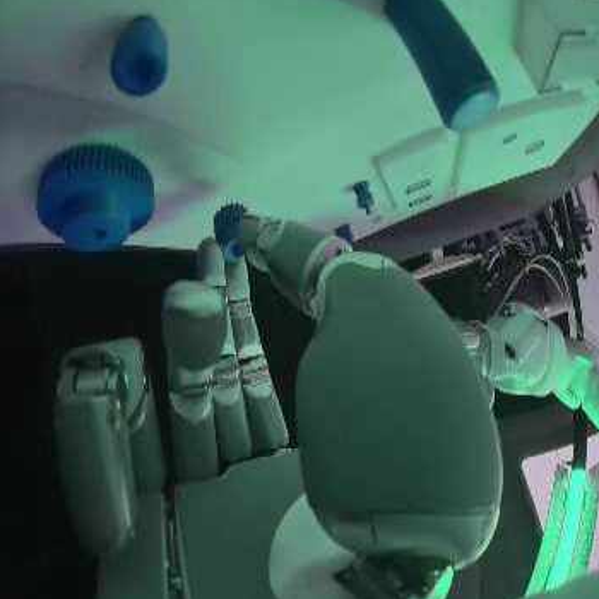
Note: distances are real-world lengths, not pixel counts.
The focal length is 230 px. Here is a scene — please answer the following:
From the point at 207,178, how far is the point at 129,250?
84mm

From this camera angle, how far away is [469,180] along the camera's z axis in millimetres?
195

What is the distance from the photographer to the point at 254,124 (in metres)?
0.09

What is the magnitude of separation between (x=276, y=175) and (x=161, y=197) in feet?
0.23

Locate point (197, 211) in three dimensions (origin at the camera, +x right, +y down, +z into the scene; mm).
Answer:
(-70, -50, 146)

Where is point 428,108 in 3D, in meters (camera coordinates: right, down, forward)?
(0.072, -0.086, 0.101)

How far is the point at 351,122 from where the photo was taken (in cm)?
10.2

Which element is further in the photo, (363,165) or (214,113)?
(363,165)

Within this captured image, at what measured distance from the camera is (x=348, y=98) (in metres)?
0.09

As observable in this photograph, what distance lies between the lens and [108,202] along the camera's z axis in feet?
0.26

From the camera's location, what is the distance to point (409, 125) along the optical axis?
115mm

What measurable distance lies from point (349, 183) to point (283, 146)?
0.08 m

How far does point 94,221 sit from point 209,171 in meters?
0.06

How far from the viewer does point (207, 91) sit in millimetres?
64

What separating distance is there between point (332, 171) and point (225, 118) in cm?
9.0

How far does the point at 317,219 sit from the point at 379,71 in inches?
6.19

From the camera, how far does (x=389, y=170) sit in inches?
5.96

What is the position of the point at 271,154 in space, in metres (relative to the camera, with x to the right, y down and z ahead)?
(-0.014, -0.061, 0.112)

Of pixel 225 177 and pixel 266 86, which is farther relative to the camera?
pixel 225 177

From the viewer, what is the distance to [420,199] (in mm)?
211

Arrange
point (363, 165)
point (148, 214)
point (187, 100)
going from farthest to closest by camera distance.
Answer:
point (363, 165), point (148, 214), point (187, 100)

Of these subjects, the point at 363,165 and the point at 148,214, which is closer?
the point at 148,214

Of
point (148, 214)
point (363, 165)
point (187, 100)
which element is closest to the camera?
point (187, 100)
